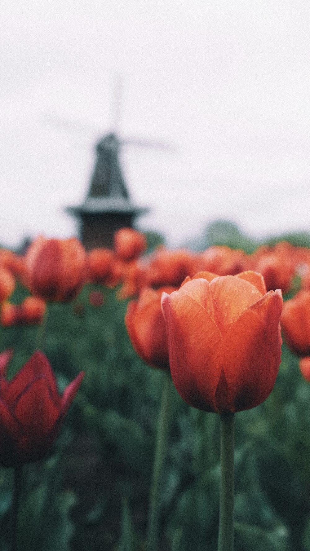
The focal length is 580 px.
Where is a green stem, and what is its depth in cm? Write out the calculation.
Position in the image: (42, 332)
Endpoints: (38, 349), (47, 302)
Apparent size = sqrt((47 - 38)^2 + (349 - 302)^2) = 48 px
Physical size: about 4.6 cm
Depth = focal length * physical size / apparent size = 580 * 4.6 / 48 = 55.6 cm
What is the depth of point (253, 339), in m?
0.261
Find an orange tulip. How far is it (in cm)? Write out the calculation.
Position in the image: (223, 341)
Endpoints: (223, 412), (224, 276)
Apparent size = sqrt((224 - 223)^2 + (412 - 276)^2) = 136 px
Physical size: about 6.2 cm
Depth = focal length * physical size / apparent size = 580 * 6.2 / 136 = 26.4 cm
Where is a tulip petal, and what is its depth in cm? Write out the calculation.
Position in the image: (192, 344)
Endpoints: (184, 284), (201, 408)
Apparent size = sqrt((201 - 184)^2 + (408 - 284)^2) = 125 px
Physical size: about 5.8 cm
Depth = focal length * physical size / apparent size = 580 * 5.8 / 125 = 26.9 cm
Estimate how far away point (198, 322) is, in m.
0.266
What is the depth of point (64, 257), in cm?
55.8
